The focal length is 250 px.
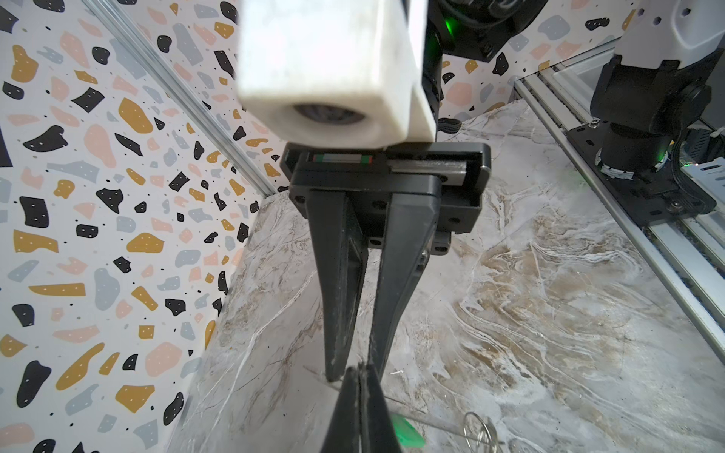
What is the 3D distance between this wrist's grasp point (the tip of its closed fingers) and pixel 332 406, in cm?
31.2

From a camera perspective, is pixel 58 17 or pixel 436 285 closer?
pixel 436 285

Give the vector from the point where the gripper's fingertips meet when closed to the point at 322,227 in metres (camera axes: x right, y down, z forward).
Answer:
(-0.015, -0.055, 0.022)

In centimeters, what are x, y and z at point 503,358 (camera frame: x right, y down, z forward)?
(17.5, 13.3, 30.3)

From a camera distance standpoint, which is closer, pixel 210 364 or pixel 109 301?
pixel 109 301

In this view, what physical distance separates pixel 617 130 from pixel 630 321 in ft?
0.721

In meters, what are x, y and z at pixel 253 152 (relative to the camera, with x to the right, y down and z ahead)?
(-0.306, -0.237, 0.749)

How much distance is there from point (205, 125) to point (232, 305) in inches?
17.51

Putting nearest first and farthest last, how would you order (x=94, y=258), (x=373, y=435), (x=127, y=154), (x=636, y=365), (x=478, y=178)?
(x=373, y=435)
(x=478, y=178)
(x=636, y=365)
(x=94, y=258)
(x=127, y=154)

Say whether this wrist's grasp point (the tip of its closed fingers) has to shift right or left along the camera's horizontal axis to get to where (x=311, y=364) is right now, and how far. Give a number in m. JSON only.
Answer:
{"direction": "left", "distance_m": 0.072}

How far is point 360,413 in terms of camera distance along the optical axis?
72mm

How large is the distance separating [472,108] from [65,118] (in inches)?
32.07

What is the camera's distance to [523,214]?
0.396 metres

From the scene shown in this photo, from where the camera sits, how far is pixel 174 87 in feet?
1.973

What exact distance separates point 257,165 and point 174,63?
0.925 feet

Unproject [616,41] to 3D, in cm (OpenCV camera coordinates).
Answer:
(52.1, -37.1, 51.0)

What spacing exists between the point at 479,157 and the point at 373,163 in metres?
0.047

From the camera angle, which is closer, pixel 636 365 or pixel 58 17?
pixel 636 365

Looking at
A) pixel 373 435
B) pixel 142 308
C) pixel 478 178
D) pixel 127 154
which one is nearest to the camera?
pixel 373 435

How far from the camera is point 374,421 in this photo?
0.222ft

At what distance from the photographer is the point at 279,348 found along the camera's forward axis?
0.447 metres

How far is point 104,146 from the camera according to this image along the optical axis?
0.469 meters

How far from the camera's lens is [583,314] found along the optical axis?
0.294 m

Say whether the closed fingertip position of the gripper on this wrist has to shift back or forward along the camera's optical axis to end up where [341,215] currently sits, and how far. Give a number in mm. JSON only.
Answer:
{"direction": "forward", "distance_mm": 21}

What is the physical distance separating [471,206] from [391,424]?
0.101 metres

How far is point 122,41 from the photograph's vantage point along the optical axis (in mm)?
530

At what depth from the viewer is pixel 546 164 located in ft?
1.405
